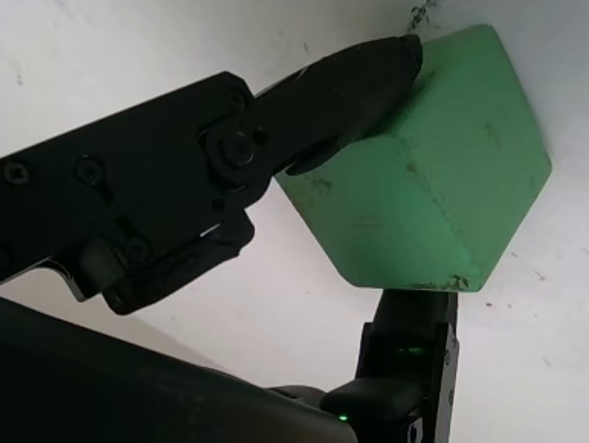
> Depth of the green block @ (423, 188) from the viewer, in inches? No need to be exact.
5
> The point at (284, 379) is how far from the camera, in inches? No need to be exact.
24
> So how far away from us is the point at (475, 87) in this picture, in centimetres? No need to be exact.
15
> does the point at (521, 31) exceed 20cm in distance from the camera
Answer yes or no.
No
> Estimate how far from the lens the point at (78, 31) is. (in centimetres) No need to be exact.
25
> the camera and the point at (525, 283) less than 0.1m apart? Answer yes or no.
No
